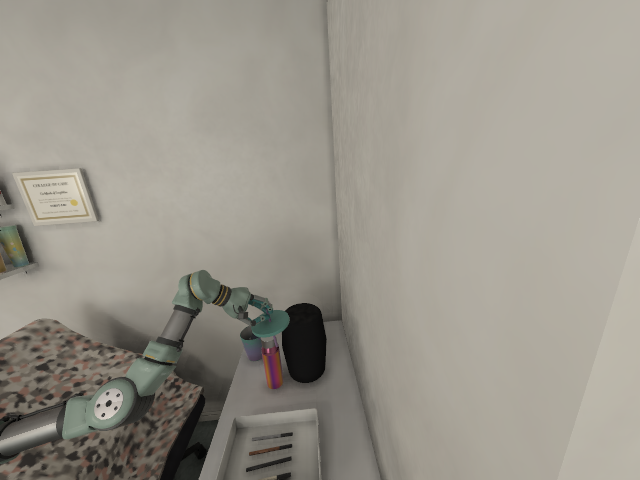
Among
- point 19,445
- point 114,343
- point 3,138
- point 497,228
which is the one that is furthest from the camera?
point 114,343

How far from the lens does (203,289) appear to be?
0.628m

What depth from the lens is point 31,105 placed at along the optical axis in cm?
105.9

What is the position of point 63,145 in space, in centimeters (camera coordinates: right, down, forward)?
(-119.5, -44.0, 111.0)

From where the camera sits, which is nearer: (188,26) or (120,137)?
(188,26)

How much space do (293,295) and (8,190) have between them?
148.1 cm

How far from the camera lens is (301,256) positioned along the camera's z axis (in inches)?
52.54

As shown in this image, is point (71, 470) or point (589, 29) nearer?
point (589, 29)

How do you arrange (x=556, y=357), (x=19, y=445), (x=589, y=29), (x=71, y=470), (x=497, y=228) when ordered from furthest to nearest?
(x=71, y=470), (x=19, y=445), (x=497, y=228), (x=556, y=357), (x=589, y=29)

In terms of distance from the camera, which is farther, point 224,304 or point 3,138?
point 3,138

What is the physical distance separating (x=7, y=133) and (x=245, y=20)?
3.916ft

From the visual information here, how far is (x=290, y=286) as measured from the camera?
4.532 ft

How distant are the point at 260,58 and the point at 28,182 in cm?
123.4

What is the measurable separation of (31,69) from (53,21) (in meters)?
0.223

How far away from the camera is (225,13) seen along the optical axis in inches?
39.78

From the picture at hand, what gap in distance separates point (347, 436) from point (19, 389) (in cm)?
124.2

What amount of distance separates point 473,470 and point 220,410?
5.971ft

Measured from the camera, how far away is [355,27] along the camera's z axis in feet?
1.918

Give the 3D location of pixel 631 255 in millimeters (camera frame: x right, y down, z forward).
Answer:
(152, 8, 116)

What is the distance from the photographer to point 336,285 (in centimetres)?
139.8

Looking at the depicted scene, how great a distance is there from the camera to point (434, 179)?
0.284 m

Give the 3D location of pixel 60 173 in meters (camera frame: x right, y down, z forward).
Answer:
(-1.221, -0.313, 1.121)

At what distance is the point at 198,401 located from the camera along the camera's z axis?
1.237m
